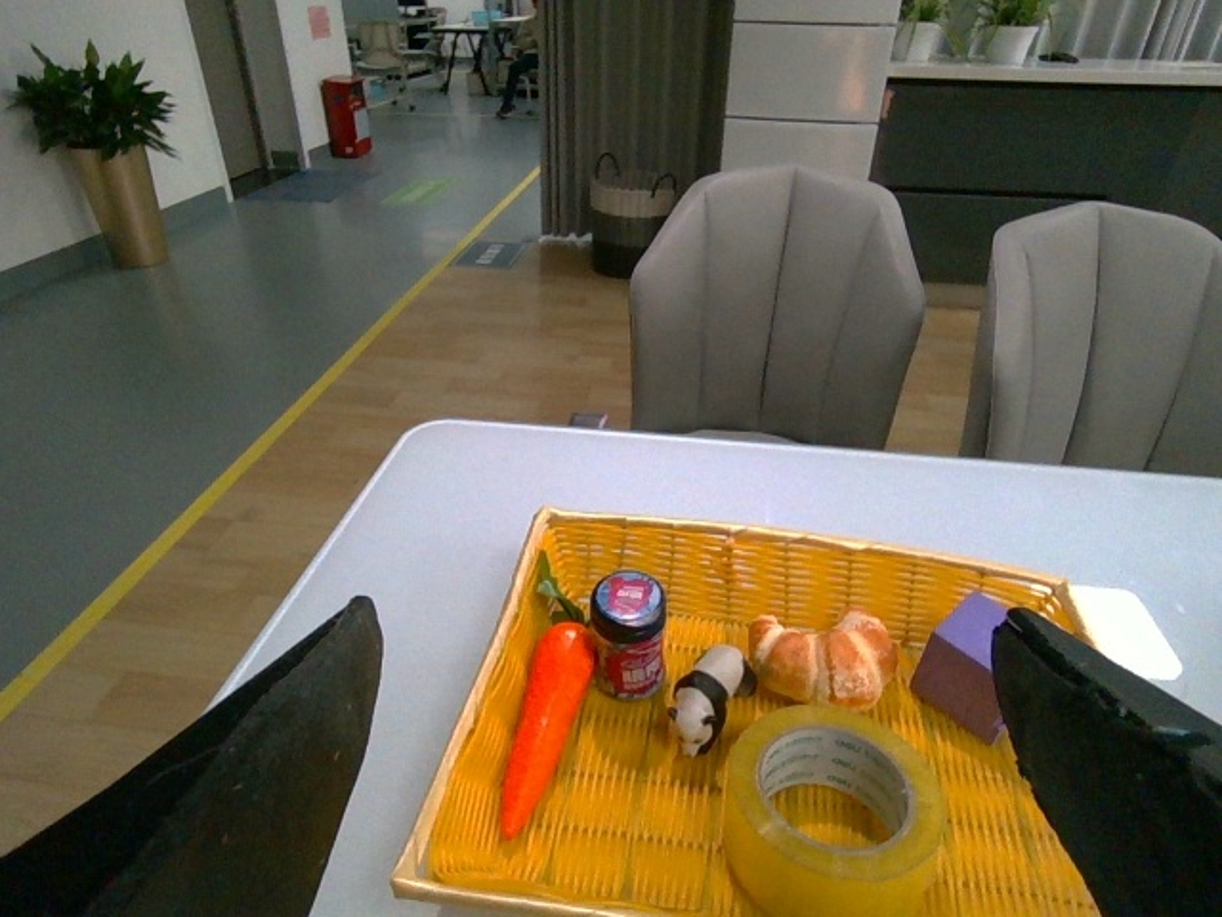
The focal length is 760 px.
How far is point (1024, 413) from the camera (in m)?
0.966
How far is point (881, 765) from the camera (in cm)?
41.6
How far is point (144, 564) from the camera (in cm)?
175.3
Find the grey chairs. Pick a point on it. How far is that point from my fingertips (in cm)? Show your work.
Where the fingertips would meet: at (676, 628), depth ≈ 10.2 cm
Grey chairs: at (774, 308), depth ≈ 104.5 cm
Forward = object depth - fingertip depth = 104.5 - 10.2 = 94.3 cm
Right of the fingertips ≈ 21.7 cm
Down from the fingertips ≈ -24.0 cm
Straight-line distance = √(forward² + right² + down²) = √(94.3² + 21.7² + (-24.0)²) = 99.7 cm
